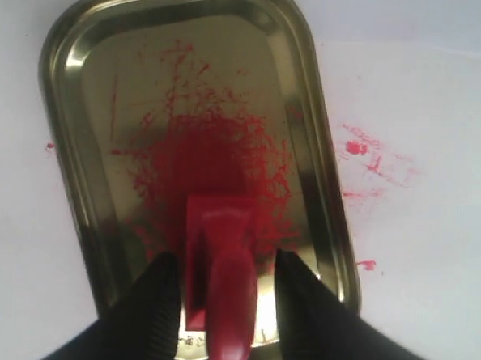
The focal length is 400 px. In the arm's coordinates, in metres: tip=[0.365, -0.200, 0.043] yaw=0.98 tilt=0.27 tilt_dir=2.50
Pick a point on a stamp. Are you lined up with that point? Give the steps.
Stamp: pixel (222, 281)
Where the gripper would land: (226, 280)
Error right in the image: about -0.002 m
Error up in the image: about 0.007 m
Image right, in the arm's axes = (cos(yaw), sin(yaw)) = (cos(0.98), sin(0.98)) = (0.557, 0.830)
Image up, in the arm's axes = (-sin(yaw), cos(yaw)) = (-0.830, 0.557)
Move = error right * image right + error up * image up = -0.002 * (0.557, 0.830) + 0.007 * (-0.830, 0.557) = (-0.007, 0.002) m
New position = tip + move = (0.365, -0.200) + (-0.007, 0.002) = (0.358, -0.198) m
Length of the move = sqrt((-0.007)^2 + 0.002^2) = 0.007 m
Lined up (within 0.02 m)? 0.007 < 0.02, so yes
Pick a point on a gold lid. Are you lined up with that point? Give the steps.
Gold lid: pixel (137, 63)
Where the gripper would land: (226, 280)
Error right in the image: about -0.029 m
Error up in the image: about 0.067 m
Image right, in the arm's axes = (cos(yaw), sin(yaw)) = (cos(0.98), sin(0.98)) = (0.557, 0.830)
Image up, in the arm's axes = (-sin(yaw), cos(yaw)) = (-0.830, 0.557)
Move = error right * image right + error up * image up = -0.029 * (0.557, 0.830) + 0.067 * (-0.830, 0.557) = (-0.072, 0.013) m
New position = tip + move = (0.365, -0.200) + (-0.072, 0.013) = (0.293, -0.187) m
Length of the move = sqrt((-0.072)^2 + 0.013^2) = 0.073 m
Lined up (within 0.02 m)? 0.073 >= 0.02, so no
